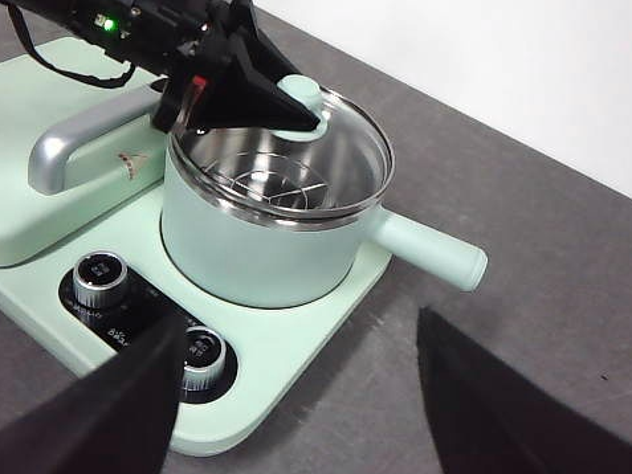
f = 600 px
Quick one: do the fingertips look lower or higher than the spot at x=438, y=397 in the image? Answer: higher
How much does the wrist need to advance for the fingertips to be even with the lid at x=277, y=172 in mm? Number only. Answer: 340
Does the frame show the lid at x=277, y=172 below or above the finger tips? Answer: above
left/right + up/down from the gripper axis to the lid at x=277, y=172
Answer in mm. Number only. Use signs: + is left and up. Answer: (19, -88)
